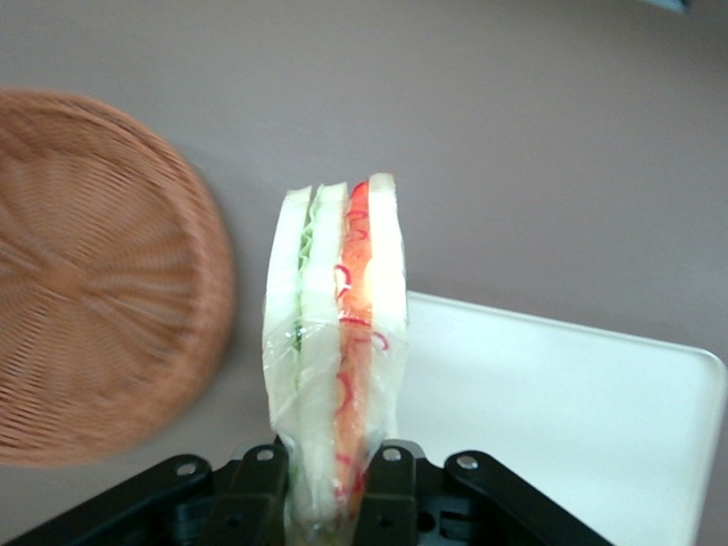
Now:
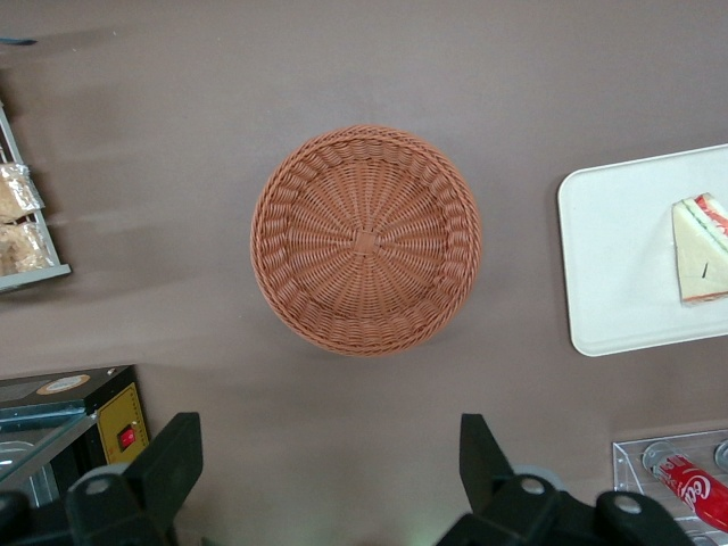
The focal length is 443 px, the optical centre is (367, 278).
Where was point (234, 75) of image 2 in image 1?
out of view
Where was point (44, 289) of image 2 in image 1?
out of view
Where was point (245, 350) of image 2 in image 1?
out of view
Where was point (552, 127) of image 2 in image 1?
hidden
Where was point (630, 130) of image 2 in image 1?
[490, 266]
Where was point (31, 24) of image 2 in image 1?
out of view
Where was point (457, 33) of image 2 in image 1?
[309, 53]
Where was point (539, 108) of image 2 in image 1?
hidden
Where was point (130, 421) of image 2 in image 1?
out of view
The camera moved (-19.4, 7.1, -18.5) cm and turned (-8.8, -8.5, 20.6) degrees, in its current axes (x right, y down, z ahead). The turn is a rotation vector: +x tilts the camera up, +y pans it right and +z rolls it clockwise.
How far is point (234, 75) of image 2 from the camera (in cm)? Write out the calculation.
Match in image 1: out of view, so can't triangulate
Depth by eye ≈ 57.7 cm
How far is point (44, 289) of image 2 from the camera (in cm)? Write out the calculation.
Match in image 1: out of view, so can't triangulate
Depth by eye ≈ 63.0 cm
